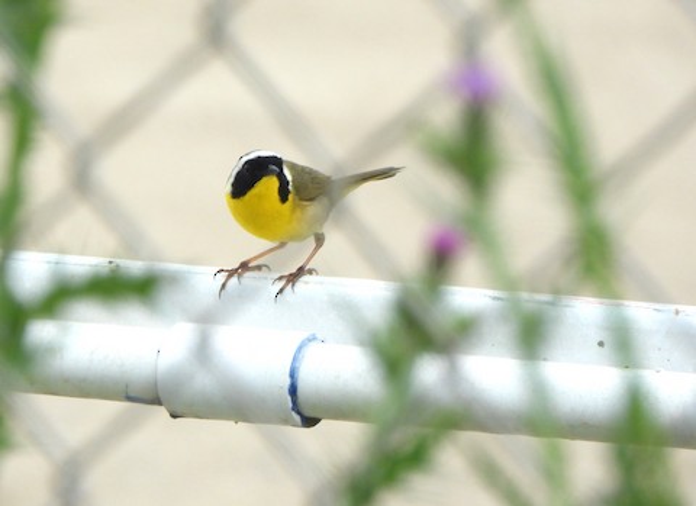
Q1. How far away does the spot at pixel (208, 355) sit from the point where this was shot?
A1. 58.0 centimetres

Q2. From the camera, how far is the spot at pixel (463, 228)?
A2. 45.1 centimetres

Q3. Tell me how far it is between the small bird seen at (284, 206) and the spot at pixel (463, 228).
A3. 52.2 centimetres

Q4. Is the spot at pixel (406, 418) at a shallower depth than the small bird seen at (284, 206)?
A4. yes

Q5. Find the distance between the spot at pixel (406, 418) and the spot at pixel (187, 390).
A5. 12.8 centimetres

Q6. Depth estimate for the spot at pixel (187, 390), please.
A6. 59.2 centimetres

